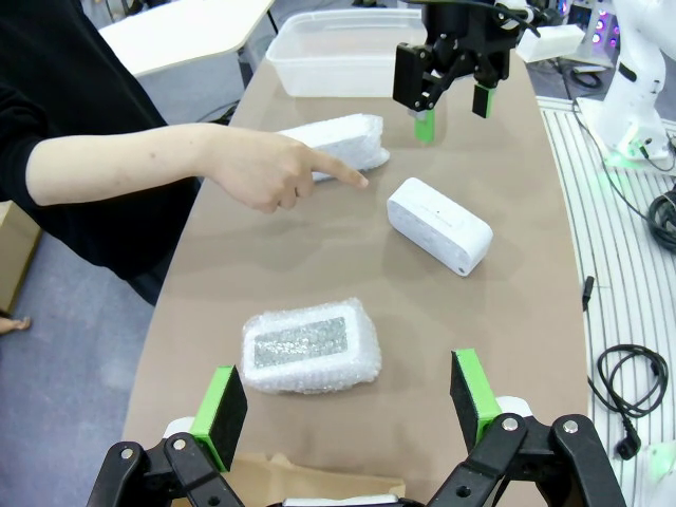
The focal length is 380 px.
In camera coordinates, the spot at pixel x=661, y=170 has a depth of 67.0 centimeters.
In camera coordinates, the bare white clock at pixel x=438, y=223 has a depth of 44.6 centimeters.
In camera coordinates, the spot at pixel x=12, y=330 has a depth of 169.7 centimeters.
In camera coordinates, the spot at pixel x=284, y=118 has a depth of 68.2 centimeters.
